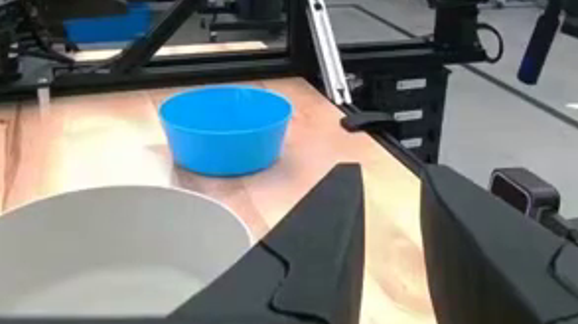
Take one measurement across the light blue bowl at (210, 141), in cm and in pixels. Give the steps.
Actual span ≈ 10.4 cm
Opposite edges: (164, 131), (285, 131)
Apparent span = 285 − 164 = 121 px
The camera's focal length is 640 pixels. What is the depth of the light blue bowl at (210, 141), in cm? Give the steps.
Distance = focal length × actual span / apparent span = 640 × 10.4 / 121 = 55.0 cm
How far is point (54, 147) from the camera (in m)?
0.60
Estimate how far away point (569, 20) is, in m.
0.81
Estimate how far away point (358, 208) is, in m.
0.09
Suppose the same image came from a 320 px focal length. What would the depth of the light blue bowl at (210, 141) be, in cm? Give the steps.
Distance = focal length × actual span / apparent span = 320 × 10.4 / 121 = 27.5 cm
